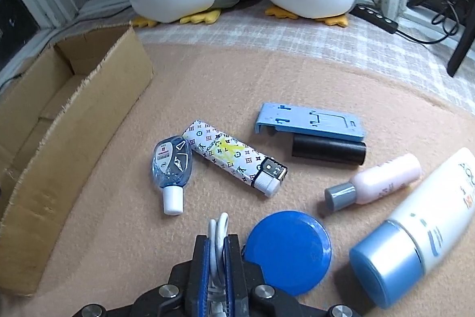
If you average the pixel positions of the pink bottle seen at (x=377, y=184) and the patterned lighter seen at (x=236, y=156), is the result to the left or right of the patterned lighter seen at (x=236, y=156)?
Options: left | right

right

Would a robot that believes the patterned lighter seen at (x=236, y=156) is further right than the black cylinder seen at (x=329, y=152) in this view be mistaken?
Options: yes | no

yes

Would cropping away the right half of the photo leave the part of the blue stand seen at (x=312, y=121) in it?
Options: no | yes

no

If only the left half of the picture were blacked out, would the sunscreen bottle seen at (x=422, y=228) be mostly blacked out too?
Options: no | yes

no

If the camera were level and pointing due north, would the blue stand seen at (x=312, y=121) be toward the west or east?
Options: west | east

east

Someone meant to say 'the left one' of the pink bottle seen at (x=377, y=184) and the blue round lid seen at (x=290, y=253), as the camera sees them, but said 'the right one' by mistake. Which did they intend, the blue round lid seen at (x=290, y=253) or the pink bottle seen at (x=377, y=184)?
Options: the blue round lid | the pink bottle

the blue round lid

